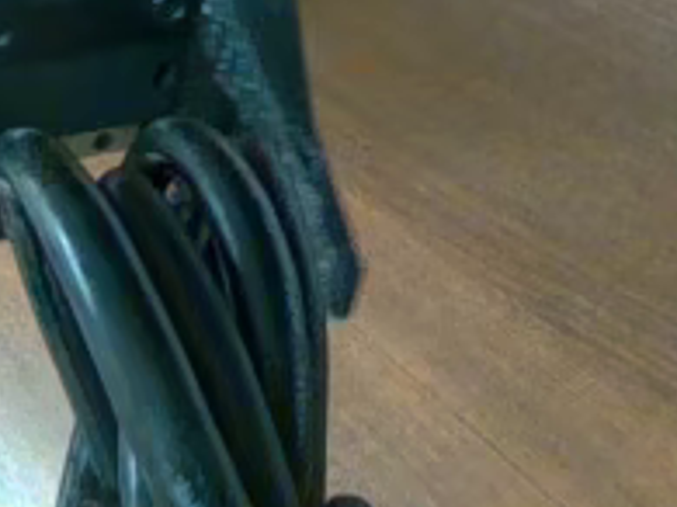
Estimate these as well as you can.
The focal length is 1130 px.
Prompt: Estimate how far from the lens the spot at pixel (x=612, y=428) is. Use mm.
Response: Somewhere near 493 mm.

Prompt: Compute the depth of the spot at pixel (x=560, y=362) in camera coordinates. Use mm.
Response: It's about 519 mm away.

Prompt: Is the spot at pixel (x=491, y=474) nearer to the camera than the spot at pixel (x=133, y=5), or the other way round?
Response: The spot at pixel (x=133, y=5), I think.

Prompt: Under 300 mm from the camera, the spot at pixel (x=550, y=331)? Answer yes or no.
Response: no

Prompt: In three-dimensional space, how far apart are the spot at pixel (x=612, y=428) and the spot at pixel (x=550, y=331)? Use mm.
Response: Around 57 mm.

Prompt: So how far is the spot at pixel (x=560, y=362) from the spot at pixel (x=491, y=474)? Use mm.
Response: Close to 60 mm.

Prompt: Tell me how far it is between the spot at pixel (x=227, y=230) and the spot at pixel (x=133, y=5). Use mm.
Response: Around 149 mm.

